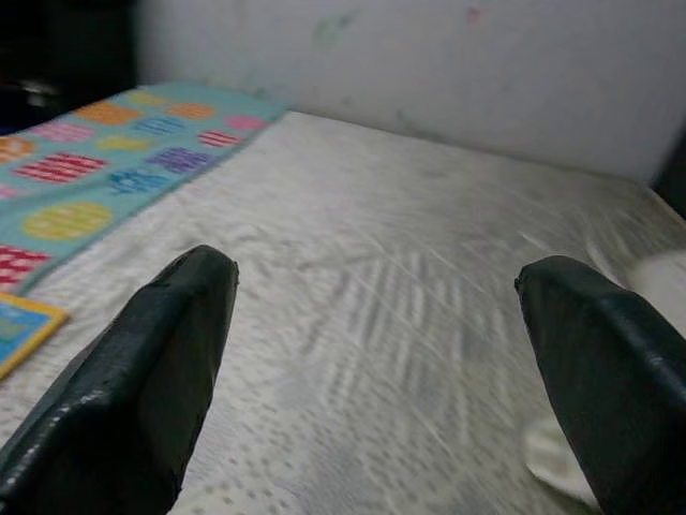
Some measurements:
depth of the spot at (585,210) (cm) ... 117.8
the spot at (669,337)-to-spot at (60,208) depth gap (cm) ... 74.7
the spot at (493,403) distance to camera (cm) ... 58.0
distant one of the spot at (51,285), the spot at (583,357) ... spot at (51,285)
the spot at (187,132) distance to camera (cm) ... 120.5
